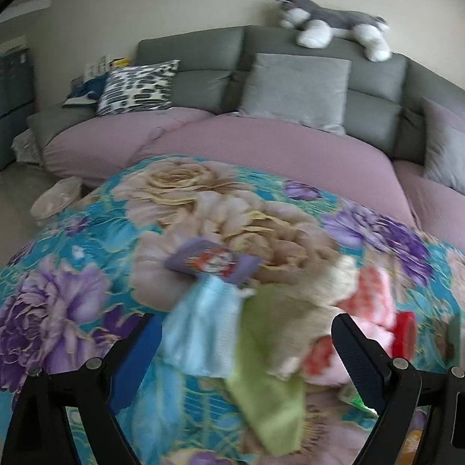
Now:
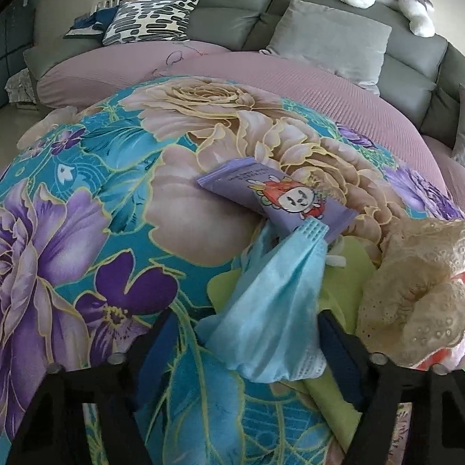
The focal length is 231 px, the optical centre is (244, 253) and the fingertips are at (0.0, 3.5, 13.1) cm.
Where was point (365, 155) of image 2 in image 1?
[305, 209]
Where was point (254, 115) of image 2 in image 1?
[208, 196]
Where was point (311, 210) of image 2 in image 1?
[229, 268]
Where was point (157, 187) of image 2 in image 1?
[136, 264]
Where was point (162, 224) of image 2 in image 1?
[140, 287]
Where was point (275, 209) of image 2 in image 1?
[198, 273]
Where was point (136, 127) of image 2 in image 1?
[123, 217]
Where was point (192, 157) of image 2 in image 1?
[160, 240]
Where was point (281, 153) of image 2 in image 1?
[226, 226]
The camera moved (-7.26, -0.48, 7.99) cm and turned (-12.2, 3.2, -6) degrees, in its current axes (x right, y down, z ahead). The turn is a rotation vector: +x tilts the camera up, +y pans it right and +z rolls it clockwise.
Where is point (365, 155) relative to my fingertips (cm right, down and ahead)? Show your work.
Match in image 1: (305, 209)
Lens distortion: too large to triangulate
Depth ≈ 25.4 cm
Right of the camera ≈ 15.9 cm
Down from the camera ≈ -12.8 cm
From the fingertips = (right, down, depth) - fingertips = (15.9, -12.8, 25.4) - (0.0, 3.5, 13.1) = (15.9, -16.3, 12.3) cm
Between the fingers? no
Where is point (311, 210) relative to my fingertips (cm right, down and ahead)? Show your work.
Match in image 1: (229, 268)
Lens distortion: small
Corrected for the turn = (229, 268) rotated by (12.2, -3.2, 6) degrees = (217, 216)
Disparity in x = 217 - 311 = -94 px
Pixels from centre = 217 - 244 = -27 px
Depth = (focal length × move right - pixels from centre × move ahead) / disparity = (231 × (-7.26) - (-27) × 7.99) / (-94) = (-1677.06 - (-215.73)) / (-94) = -1461.33 / (-94) = 15.5 cm
Right of the camera ≈ 4.7 cm
Down from the camera ≈ -3.0 cm
From the fingertips = (right, down, depth) - fingertips = (4.7, -3.0, 15.5) - (0.0, 3.5, 13.1) = (4.7, -6.5, 2.4) cm
Between the fingers? no
